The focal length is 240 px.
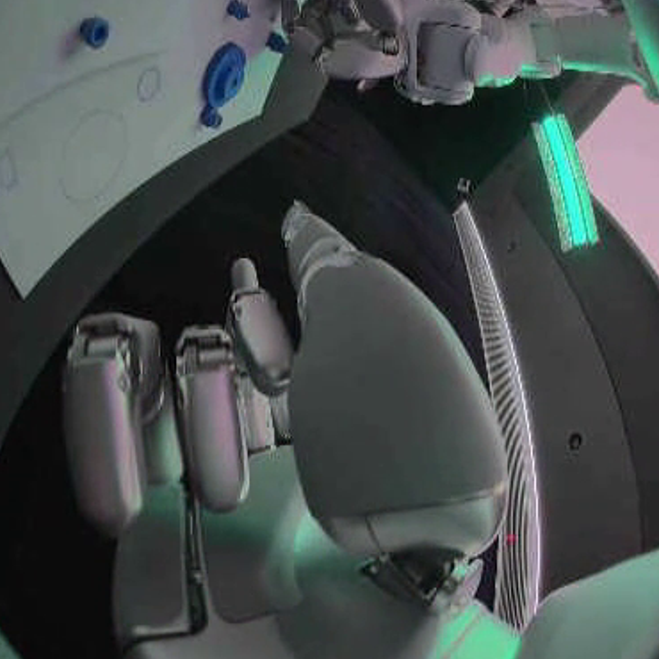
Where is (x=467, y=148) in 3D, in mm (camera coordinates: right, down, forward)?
(1610, -1610, 2174)

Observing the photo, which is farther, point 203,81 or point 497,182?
point 497,182

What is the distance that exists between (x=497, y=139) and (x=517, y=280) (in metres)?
1.567

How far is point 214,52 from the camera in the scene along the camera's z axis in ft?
0.495

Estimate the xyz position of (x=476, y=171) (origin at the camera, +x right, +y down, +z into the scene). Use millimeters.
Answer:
(1774, -1453, 2303)

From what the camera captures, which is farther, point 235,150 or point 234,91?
point 235,150

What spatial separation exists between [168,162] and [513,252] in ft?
7.430

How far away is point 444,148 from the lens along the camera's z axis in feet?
7.351

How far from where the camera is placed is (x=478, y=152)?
2.158 metres

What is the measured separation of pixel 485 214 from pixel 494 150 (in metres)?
0.724

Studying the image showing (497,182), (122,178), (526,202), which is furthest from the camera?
(497,182)

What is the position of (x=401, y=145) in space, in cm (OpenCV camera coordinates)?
(83.2, -163.3, 230.4)

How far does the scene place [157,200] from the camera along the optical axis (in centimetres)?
22.5

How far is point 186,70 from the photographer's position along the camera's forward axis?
0.136 metres

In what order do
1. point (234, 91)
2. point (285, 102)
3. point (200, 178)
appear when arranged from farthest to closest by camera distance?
point (285, 102) > point (200, 178) > point (234, 91)

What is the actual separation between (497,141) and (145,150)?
3.216 meters

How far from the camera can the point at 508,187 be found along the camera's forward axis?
1.907 meters

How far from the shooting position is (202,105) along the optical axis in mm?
191

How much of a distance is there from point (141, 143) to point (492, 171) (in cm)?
328.1

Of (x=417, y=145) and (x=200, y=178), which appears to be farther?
(x=417, y=145)

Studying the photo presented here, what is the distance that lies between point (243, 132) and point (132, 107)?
260 mm

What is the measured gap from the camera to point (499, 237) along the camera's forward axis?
183.2 centimetres

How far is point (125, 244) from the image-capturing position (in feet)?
0.677
